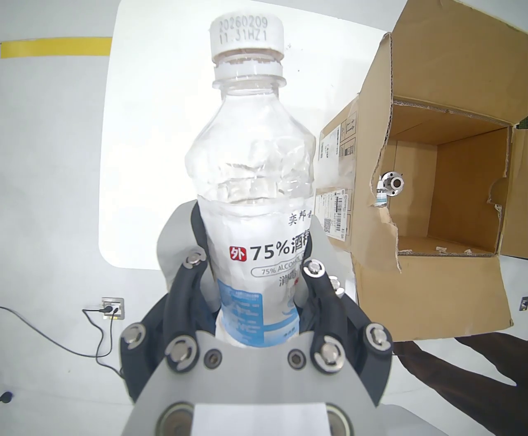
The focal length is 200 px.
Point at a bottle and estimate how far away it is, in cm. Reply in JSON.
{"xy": [250, 167], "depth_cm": 7.9}
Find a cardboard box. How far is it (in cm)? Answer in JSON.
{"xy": [468, 165], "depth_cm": 33.3}
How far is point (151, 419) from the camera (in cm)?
4.5
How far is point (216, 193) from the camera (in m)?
0.084
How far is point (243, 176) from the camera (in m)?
0.079
